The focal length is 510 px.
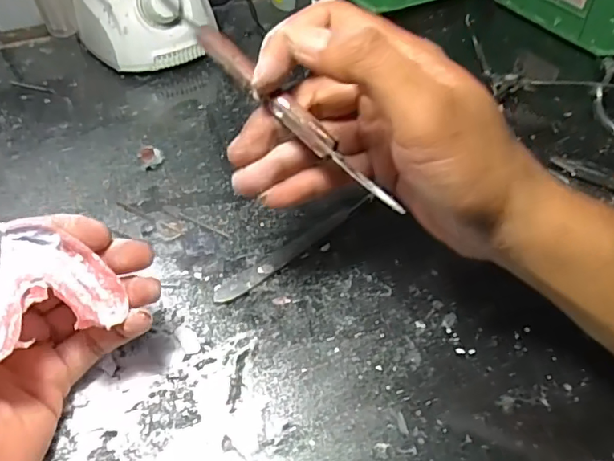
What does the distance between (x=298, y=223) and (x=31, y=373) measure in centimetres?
16.8

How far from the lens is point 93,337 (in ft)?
0.803

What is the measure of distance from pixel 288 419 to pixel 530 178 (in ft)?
0.500

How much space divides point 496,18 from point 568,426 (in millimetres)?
484

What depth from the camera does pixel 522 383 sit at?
0.835 feet

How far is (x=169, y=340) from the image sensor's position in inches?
10.71

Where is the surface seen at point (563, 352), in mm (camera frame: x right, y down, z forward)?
(134, 64, 265)

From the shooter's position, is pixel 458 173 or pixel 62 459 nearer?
pixel 458 173

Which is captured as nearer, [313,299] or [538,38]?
[313,299]

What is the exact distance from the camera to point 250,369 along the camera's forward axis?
0.261 meters

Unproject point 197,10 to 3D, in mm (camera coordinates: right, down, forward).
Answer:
(-97, -195, 459)

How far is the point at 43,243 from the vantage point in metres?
0.229

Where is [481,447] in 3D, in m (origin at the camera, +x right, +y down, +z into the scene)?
(0.080, 0.100, 0.233)

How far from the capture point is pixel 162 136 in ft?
1.313

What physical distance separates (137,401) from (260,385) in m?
0.059

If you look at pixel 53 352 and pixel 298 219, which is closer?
pixel 53 352

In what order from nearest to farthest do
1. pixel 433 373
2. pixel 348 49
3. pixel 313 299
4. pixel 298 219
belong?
1. pixel 348 49
2. pixel 433 373
3. pixel 313 299
4. pixel 298 219

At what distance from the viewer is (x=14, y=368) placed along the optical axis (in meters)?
0.226

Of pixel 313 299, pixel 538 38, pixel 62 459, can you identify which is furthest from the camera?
pixel 538 38

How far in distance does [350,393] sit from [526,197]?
0.410 feet

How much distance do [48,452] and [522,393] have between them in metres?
0.224

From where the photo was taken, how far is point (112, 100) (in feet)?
1.428

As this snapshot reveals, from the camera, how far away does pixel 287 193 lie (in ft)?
0.807
